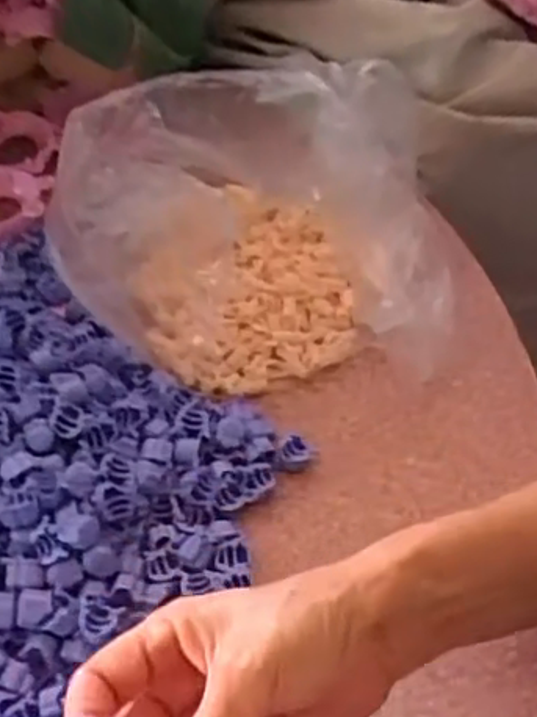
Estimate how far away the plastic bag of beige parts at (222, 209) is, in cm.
51.6
